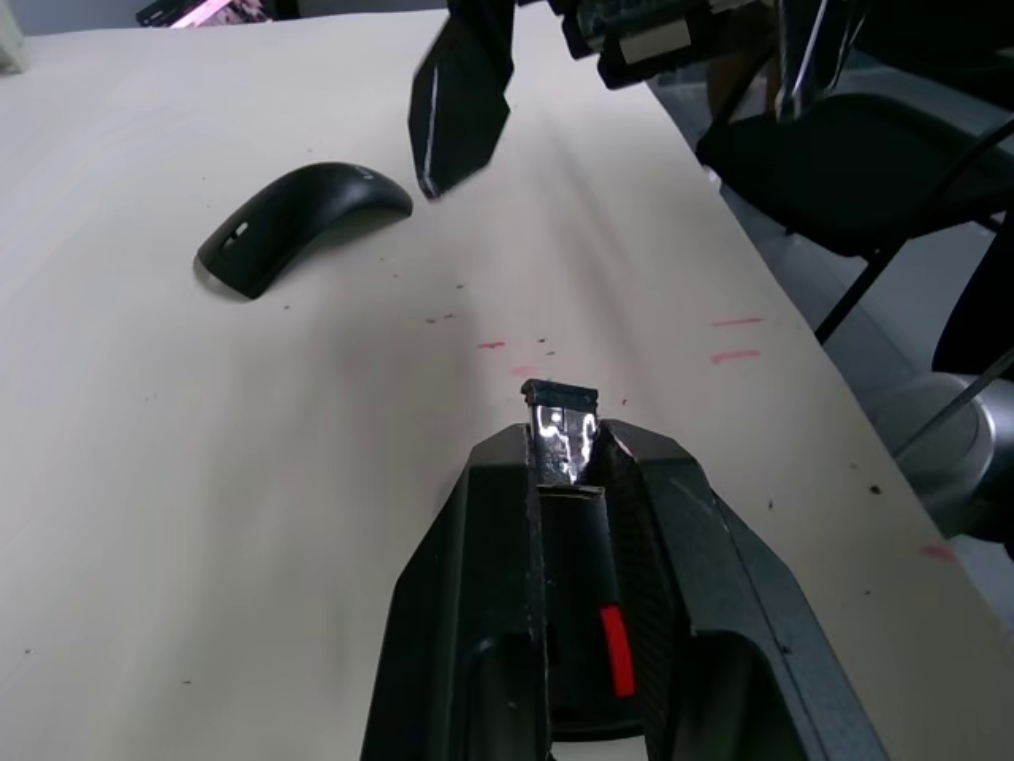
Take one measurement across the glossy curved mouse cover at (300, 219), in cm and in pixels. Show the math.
Actual size ~ 10.4 cm
Opposite edges: (206, 271), (382, 176)
Apparent size = sqrt((382 - 206)**2 + (271 - 176)**2) = 200 px
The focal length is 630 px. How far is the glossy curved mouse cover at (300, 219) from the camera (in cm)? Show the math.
Distance = focal length * actual size / apparent size = 630 * 10.4 / 200 = 32.8 cm
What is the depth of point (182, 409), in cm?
24.6
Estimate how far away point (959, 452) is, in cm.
35.0
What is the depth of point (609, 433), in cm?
9.4
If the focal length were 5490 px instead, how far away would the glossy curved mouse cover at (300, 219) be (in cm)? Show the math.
Distance = focal length * actual size / apparent size = 5490 * 10.4 / 200 = 285.5 cm
